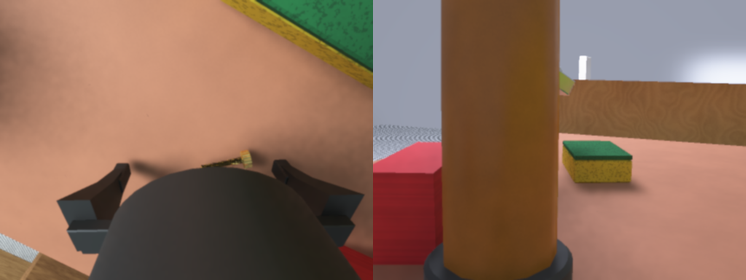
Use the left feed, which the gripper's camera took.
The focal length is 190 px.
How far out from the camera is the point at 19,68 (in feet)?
0.342

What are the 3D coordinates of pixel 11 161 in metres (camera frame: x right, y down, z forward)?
(-0.127, 0.016, 0.136)

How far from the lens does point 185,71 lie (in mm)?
104

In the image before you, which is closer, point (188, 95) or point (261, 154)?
point (188, 95)

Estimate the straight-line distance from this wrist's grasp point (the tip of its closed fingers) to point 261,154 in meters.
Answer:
0.044

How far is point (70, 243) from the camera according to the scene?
184 mm

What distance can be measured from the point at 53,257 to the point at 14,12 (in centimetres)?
22.0

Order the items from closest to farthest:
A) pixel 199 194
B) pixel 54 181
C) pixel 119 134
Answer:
pixel 199 194
pixel 119 134
pixel 54 181

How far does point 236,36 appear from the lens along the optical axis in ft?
0.314

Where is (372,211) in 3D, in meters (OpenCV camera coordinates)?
(0.157, 0.061, 0.158)

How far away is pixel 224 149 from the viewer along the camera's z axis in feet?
0.424

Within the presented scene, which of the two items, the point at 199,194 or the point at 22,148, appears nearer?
the point at 199,194

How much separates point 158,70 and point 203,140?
0.052 meters

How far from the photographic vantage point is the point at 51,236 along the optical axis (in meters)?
0.179

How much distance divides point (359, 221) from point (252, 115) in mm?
149

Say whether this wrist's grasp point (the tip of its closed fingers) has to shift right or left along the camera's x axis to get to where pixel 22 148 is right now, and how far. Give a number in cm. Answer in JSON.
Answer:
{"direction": "left", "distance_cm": 12.4}

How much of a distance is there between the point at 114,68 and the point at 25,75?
51mm

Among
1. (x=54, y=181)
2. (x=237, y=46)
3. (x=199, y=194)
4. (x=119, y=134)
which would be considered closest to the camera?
(x=199, y=194)

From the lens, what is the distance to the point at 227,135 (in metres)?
0.124

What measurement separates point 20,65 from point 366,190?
9.83 inches

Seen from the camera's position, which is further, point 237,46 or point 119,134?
point 119,134

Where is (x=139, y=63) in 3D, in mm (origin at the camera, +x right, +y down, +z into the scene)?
(-26, -42, 102)

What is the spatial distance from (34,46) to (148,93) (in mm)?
63

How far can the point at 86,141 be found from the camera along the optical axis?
0.127 metres

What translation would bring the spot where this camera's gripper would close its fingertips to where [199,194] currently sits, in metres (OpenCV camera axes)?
(-0.007, -0.004, -0.079)

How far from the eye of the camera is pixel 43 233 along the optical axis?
0.177m
